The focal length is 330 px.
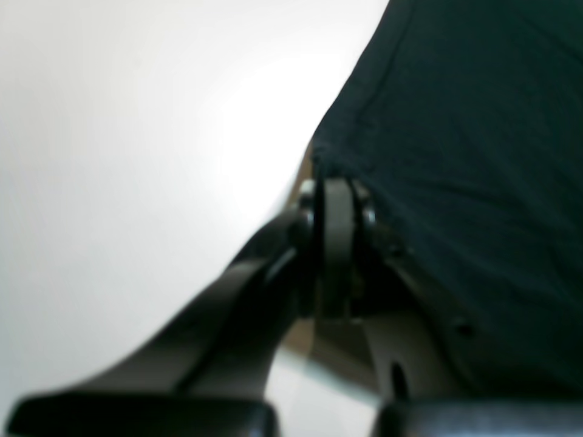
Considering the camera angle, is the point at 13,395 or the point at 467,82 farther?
the point at 467,82

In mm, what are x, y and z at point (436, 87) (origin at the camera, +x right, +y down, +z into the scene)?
(116, -104, 252)

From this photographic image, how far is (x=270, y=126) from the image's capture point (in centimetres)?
21.2

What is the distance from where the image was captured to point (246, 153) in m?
0.20

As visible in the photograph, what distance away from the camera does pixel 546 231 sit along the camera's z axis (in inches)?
9.18

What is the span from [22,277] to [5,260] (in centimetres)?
1.1

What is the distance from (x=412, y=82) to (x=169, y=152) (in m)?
0.18

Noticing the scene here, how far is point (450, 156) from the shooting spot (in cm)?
23.4

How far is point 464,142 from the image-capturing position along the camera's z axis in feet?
0.79

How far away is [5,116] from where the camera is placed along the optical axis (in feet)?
0.60

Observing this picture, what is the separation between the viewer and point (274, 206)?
197mm

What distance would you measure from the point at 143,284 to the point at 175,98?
0.11m

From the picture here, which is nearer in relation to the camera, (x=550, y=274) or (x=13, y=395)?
(x=13, y=395)

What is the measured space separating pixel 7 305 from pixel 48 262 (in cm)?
2.5

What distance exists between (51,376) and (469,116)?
0.31 m

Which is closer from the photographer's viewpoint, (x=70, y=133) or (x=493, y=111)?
(x=70, y=133)

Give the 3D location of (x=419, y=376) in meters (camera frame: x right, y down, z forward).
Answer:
(0.026, 0.032, 0.064)

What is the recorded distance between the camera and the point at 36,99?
0.617 feet

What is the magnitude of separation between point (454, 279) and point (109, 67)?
243mm

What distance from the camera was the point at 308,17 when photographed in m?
0.24

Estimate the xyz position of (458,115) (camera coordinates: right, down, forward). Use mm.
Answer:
(132, -82, 248)
